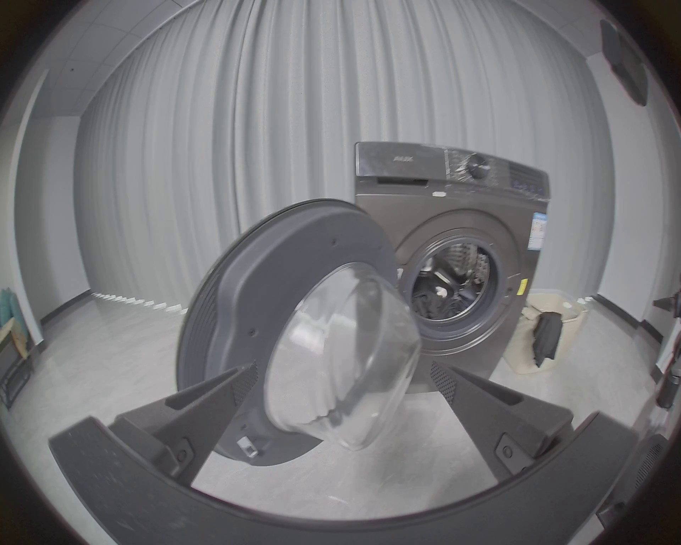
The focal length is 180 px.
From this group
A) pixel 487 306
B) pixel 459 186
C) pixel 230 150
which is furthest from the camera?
pixel 230 150

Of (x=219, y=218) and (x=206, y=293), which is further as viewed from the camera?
(x=219, y=218)

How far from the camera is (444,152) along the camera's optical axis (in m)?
0.35

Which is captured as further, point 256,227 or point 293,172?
point 293,172

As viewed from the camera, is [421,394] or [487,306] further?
[421,394]

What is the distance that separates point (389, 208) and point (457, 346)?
0.51m

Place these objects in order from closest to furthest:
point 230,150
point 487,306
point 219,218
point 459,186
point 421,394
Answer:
point 459,186 → point 487,306 → point 421,394 → point 230,150 → point 219,218

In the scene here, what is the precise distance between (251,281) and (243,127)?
1.09 meters

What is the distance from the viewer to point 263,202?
0.92 metres

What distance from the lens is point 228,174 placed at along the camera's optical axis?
0.85 meters

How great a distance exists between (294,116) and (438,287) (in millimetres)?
1113

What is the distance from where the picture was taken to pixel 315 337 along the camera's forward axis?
199mm

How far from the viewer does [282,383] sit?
179 mm

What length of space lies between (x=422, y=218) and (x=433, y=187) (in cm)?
7.9

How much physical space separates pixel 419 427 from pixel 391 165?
0.82 m

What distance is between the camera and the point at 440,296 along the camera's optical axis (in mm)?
716

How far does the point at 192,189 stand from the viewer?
0.89 m

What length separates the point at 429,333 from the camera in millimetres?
530

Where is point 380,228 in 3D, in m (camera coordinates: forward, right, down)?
(0.308, 0.069, -0.074)

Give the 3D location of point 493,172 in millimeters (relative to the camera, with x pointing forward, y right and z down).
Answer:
(344, 387, -250)

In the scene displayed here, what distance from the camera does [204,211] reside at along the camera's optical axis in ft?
3.06

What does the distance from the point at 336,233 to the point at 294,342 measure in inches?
5.16

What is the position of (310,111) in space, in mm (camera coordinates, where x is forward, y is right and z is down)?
(751, -153, -816)
